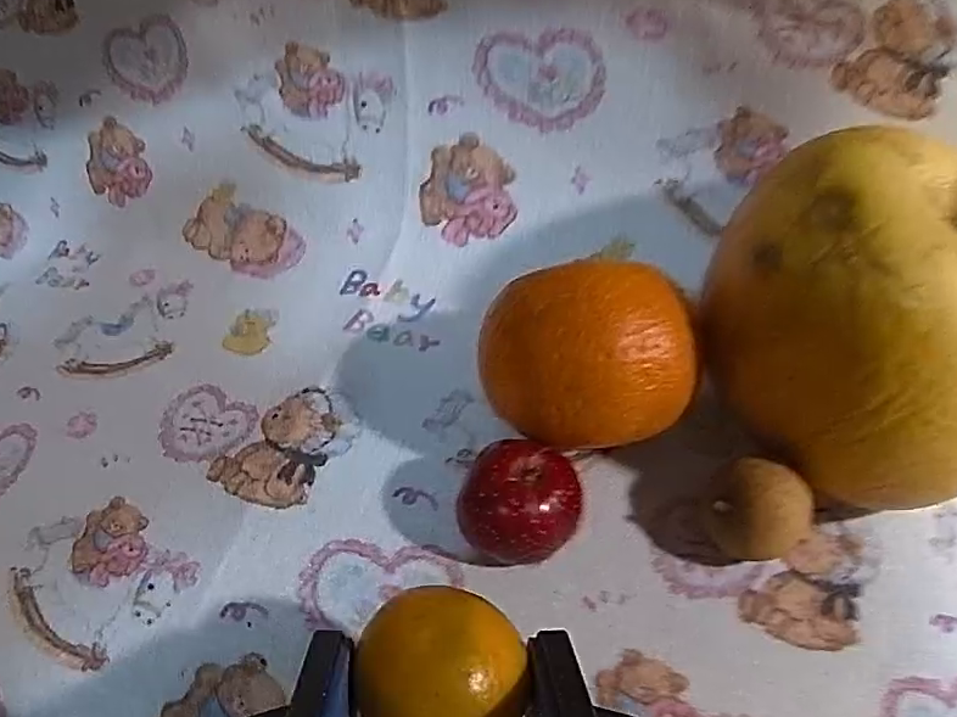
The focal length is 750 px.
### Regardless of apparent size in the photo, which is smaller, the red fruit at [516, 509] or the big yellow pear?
The red fruit.

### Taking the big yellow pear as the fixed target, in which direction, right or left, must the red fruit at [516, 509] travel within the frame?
Right.

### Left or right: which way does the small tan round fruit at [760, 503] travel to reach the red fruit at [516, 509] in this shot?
Left.

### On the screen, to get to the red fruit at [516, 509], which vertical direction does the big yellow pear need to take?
Down.

